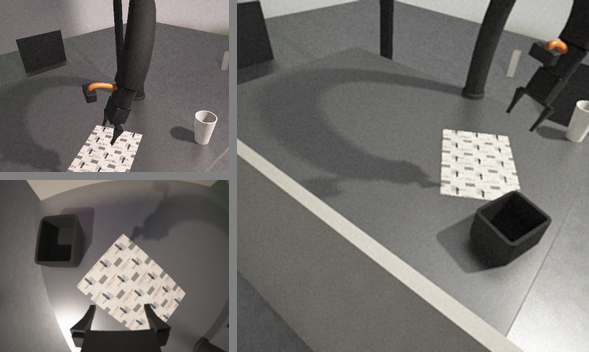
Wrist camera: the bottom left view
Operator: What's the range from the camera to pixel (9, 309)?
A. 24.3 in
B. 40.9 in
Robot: B
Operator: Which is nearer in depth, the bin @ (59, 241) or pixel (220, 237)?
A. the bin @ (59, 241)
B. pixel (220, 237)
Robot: A
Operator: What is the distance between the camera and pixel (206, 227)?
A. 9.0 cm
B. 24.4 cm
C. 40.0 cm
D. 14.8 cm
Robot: C
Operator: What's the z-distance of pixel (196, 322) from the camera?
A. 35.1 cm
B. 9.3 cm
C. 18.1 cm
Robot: A
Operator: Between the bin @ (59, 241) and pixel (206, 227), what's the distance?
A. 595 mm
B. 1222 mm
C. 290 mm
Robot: A
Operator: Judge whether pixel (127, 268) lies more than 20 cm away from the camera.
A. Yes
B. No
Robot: A
